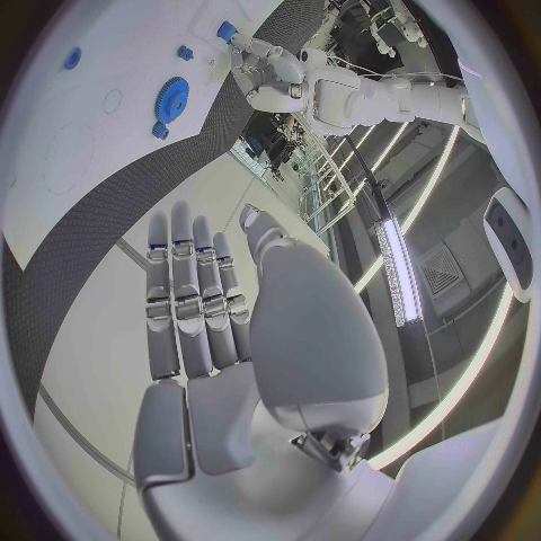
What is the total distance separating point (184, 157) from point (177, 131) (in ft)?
0.365

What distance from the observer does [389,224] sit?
537 millimetres

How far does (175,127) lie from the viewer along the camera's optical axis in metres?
0.207

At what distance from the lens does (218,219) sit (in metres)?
1.317

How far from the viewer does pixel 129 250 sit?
0.770m

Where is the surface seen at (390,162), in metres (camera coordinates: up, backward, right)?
(2.074, -2.575, 3.016)

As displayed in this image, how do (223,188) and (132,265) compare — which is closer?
(132,265)

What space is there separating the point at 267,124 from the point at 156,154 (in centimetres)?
188.1

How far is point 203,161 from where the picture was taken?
473 mm

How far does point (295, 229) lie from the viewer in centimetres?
149.8

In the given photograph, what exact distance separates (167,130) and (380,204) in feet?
2.669

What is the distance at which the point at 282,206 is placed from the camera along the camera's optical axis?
1441 mm

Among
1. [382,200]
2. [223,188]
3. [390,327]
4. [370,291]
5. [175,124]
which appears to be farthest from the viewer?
[370,291]

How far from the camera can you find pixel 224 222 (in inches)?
53.03

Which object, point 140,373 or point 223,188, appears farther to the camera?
point 223,188

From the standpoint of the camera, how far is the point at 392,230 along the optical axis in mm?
526

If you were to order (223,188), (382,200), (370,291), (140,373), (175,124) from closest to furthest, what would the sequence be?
1. (175,124)
2. (382,200)
3. (140,373)
4. (223,188)
5. (370,291)

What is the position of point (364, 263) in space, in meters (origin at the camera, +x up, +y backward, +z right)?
(0.111, -2.501, 1.862)

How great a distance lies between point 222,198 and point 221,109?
3.407 feet

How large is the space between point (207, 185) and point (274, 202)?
2.085 ft

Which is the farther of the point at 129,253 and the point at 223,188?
the point at 223,188

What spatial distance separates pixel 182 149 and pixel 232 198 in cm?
109.6

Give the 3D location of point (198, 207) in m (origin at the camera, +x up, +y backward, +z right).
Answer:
(0.436, -1.216, -0.573)
